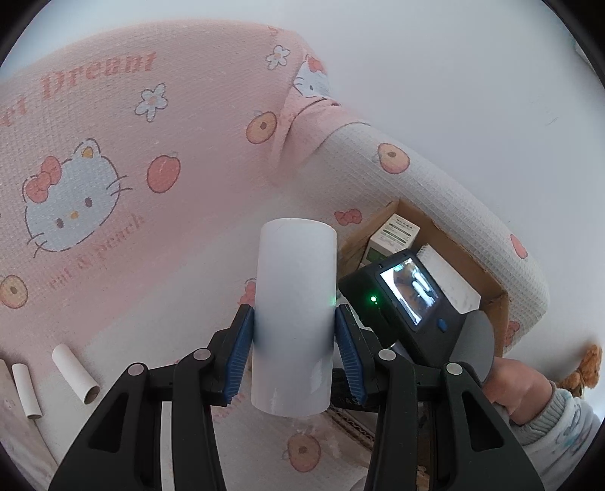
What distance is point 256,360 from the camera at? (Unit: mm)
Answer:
114 mm
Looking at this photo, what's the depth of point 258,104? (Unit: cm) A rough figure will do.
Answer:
37 cm
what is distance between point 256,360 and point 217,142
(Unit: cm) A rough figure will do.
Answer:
37 cm
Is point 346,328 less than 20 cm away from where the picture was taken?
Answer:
Yes
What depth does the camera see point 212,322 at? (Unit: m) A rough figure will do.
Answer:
0.35 m
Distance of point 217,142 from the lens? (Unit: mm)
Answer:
358 mm
